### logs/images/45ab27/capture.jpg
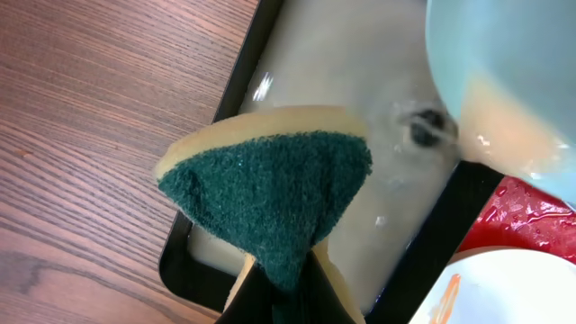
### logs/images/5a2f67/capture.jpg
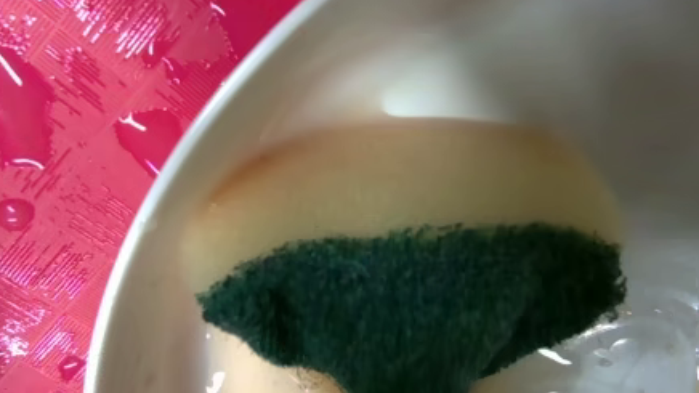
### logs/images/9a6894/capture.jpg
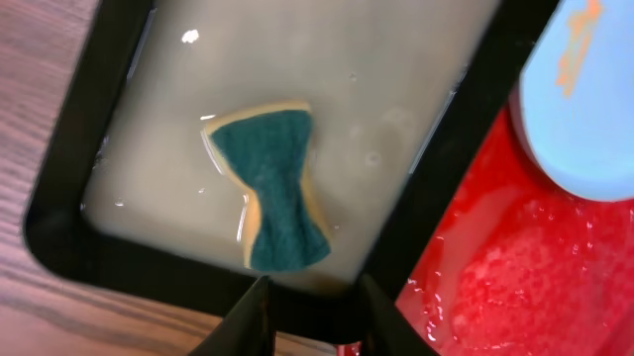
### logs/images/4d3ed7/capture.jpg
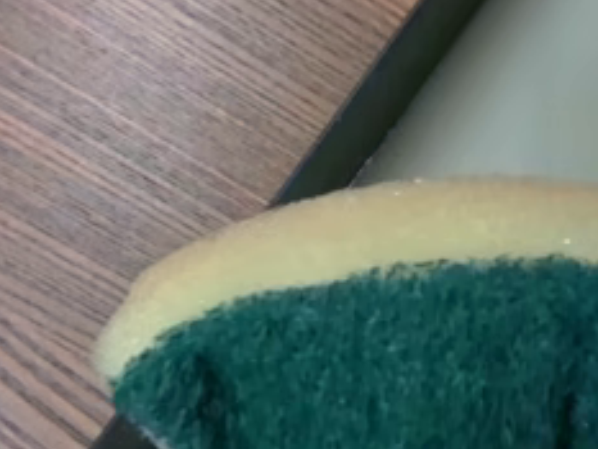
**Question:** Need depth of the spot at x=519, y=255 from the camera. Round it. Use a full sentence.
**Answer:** The range from the camera to the spot at x=519, y=255 is 0.07m.

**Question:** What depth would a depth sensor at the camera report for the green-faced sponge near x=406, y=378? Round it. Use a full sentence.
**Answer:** Seen from the camera, the green-faced sponge near x=406, y=378 lies at a depth of 0.07m.

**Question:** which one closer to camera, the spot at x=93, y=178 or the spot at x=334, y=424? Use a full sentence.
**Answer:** In the comparison between the spot at x=93, y=178 and the spot at x=334, y=424, the closer to the camera is the spot at x=334, y=424.

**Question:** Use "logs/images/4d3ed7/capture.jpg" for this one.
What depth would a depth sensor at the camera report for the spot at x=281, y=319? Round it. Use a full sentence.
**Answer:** The spot at x=281, y=319 has a depth from the camera of 0.08m.

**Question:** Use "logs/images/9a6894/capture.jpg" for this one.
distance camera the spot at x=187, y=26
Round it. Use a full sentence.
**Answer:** From the lens, the spot at x=187, y=26 is about 0.16m away.

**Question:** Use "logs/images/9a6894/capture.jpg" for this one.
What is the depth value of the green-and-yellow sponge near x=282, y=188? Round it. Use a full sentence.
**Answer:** The scene depth at the green-and-yellow sponge near x=282, y=188 is 0.18m.

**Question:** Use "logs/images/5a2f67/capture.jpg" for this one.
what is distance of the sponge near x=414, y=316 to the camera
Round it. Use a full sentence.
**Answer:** By my estimate, the sponge near x=414, y=316 is 0.07m from the camera.

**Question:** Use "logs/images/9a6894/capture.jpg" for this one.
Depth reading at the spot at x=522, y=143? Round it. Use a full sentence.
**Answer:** The photo places the spot at x=522, y=143 at a depth of 0.23m.

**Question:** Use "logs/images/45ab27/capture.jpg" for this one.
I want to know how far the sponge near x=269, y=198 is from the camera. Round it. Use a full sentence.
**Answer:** Relative to the camera, the sponge near x=269, y=198 sits at a depth of 0.07m.

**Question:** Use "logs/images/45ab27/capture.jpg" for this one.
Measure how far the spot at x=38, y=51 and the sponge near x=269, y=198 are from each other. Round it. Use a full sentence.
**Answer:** Between the spot at x=38, y=51 and the sponge near x=269, y=198, the distance is 0.24m.

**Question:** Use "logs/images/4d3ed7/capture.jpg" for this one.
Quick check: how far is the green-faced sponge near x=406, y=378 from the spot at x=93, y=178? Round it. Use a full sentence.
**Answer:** The actual distance between the green-faced sponge near x=406, y=378 and the spot at x=93, y=178 is close to 0.17m.

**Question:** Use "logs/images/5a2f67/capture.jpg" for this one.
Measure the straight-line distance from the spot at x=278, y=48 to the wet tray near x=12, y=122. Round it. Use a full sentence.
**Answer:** The spot at x=278, y=48 and the wet tray near x=12, y=122 sit about 0.04m from each other.

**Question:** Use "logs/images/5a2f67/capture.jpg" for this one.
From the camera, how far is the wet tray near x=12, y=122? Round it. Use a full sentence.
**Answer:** Measured from the camera, the wet tray near x=12, y=122 is 0.08m away.

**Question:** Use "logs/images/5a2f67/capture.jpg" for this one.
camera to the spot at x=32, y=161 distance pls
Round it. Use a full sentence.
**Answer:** The distance from the camera to the spot at x=32, y=161 is 0.08m.

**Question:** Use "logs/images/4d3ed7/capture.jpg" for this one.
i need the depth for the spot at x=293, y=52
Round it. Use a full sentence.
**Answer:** The depth of the spot at x=293, y=52 is 0.23m.

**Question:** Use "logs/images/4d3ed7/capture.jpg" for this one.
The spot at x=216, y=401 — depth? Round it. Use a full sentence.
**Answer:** The photo places the spot at x=216, y=401 at a depth of 0.08m.

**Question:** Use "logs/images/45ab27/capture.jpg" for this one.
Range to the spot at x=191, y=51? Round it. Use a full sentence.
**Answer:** The scene depth at the spot at x=191, y=51 is 0.21m.

